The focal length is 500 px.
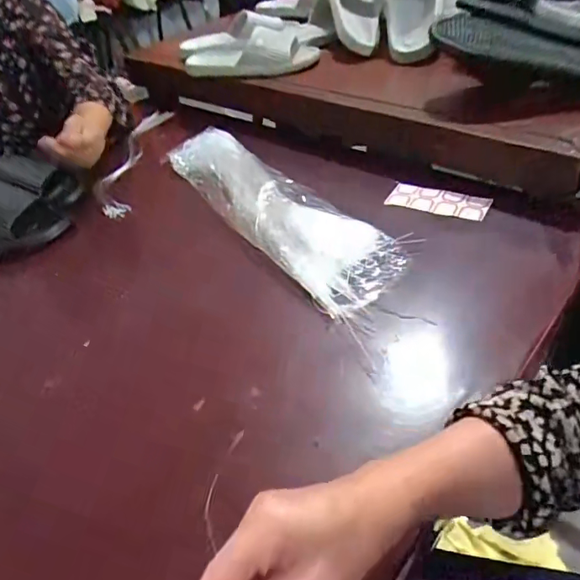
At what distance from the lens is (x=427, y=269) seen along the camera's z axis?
0.61 m

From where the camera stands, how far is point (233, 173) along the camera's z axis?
77.2cm

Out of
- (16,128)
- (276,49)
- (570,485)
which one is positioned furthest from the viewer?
(16,128)

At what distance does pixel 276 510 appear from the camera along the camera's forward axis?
0.906 feet

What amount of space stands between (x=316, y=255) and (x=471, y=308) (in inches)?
7.98

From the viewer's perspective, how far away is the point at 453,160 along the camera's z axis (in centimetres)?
81.8

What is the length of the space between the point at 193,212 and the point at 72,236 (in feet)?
0.62

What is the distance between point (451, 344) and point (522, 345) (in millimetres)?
85

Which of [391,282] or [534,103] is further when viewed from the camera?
[534,103]

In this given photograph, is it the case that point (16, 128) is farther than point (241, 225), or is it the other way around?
point (16, 128)

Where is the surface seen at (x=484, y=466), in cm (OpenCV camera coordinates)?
(12.8, 11.6, 32.7)

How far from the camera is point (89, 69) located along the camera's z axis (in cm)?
94.9

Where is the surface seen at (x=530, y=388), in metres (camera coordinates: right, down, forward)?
(0.181, 0.074, 0.375)

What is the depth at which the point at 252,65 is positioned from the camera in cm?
89.0

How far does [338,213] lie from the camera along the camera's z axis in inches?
26.54

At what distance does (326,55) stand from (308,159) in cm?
23.3

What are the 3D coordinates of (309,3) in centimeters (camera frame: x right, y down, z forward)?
(4.3, -62.4, 108.7)

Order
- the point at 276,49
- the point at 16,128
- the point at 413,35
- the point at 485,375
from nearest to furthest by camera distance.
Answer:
the point at 485,375
the point at 413,35
the point at 276,49
the point at 16,128

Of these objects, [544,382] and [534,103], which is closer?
[544,382]

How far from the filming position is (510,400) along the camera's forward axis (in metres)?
0.36

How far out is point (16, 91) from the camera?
100.6 centimetres

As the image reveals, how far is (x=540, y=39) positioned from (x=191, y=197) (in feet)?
1.65

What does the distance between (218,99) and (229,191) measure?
0.32 m
